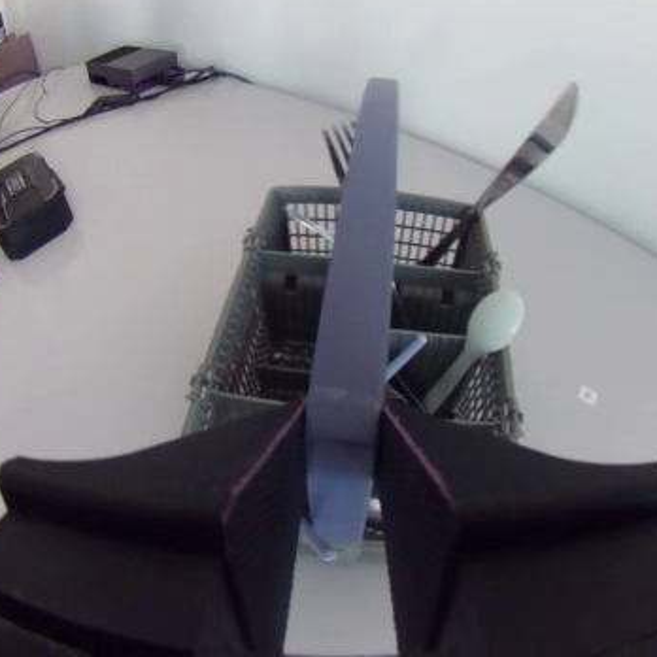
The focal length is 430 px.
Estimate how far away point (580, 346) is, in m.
0.36
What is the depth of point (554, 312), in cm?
38.4
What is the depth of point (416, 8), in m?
0.47
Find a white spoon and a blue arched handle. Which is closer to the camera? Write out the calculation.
White spoon: at (488, 327), depth ≈ 21.7 cm
Blue arched handle: at (363, 242), depth ≈ 11.7 cm
Compare the depths: 11.7 < 21.7
Closer to the camera: blue arched handle
